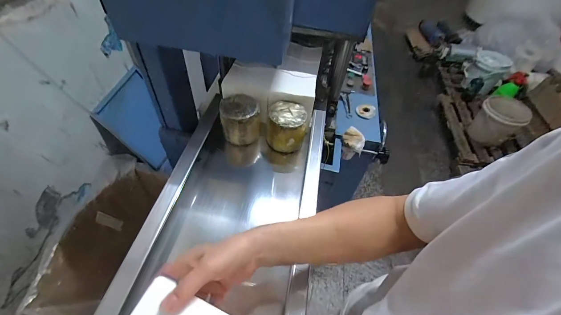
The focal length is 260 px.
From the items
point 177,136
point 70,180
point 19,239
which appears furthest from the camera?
point 70,180

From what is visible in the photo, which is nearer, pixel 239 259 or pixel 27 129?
pixel 239 259

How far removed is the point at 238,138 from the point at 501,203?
0.530 meters

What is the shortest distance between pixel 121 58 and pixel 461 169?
7.207ft

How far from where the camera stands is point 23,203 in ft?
3.221

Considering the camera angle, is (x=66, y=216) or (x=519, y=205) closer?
(x=519, y=205)

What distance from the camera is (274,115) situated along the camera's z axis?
0.629 m

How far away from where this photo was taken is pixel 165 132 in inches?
34.64

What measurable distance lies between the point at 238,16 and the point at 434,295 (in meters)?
0.661

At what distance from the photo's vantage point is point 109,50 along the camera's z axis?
1.270 metres

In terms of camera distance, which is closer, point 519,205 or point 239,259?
point 519,205

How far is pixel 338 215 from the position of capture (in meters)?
0.387

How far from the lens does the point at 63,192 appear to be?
1134 millimetres

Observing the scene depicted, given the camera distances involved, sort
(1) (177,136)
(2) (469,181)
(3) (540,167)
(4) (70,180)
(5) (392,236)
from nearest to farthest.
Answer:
(3) (540,167) → (2) (469,181) → (5) (392,236) → (1) (177,136) → (4) (70,180)

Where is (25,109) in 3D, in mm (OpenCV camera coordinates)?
(-884, -168, 915)

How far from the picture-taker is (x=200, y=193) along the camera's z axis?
752mm

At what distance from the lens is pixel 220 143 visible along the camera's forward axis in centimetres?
67.1

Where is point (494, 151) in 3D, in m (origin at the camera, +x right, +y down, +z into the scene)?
(1.509, -0.042, 1.860)

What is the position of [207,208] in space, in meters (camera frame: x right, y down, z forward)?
(-0.214, 0.150, 0.777)

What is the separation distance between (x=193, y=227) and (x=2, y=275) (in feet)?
2.648

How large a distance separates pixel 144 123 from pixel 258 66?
3.029 ft

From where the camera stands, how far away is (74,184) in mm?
1178

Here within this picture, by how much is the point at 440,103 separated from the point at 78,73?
8.033ft
